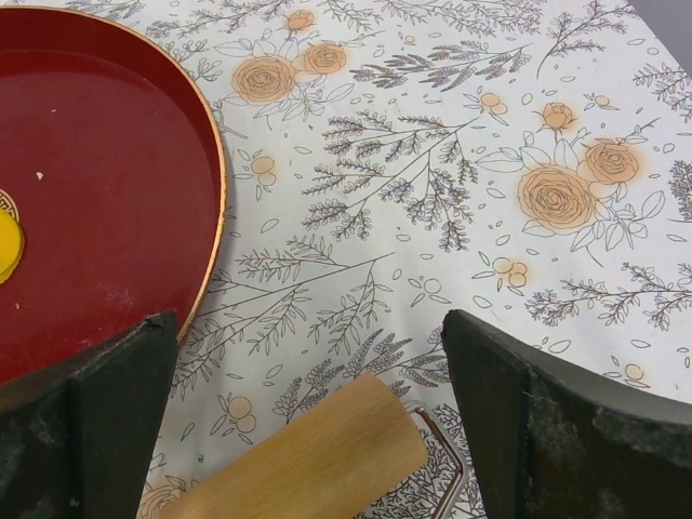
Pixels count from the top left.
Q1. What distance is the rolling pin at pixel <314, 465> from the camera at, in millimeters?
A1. around 158 millimeters

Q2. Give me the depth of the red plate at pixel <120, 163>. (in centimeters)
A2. around 25.0 centimeters

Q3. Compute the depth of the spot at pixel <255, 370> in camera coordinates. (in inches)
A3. around 8.2 inches

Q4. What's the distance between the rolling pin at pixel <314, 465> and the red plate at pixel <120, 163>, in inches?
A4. around 7.5 inches

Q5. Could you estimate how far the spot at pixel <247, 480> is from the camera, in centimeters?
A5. around 15.6 centimeters

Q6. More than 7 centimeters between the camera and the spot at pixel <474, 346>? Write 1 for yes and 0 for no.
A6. 1

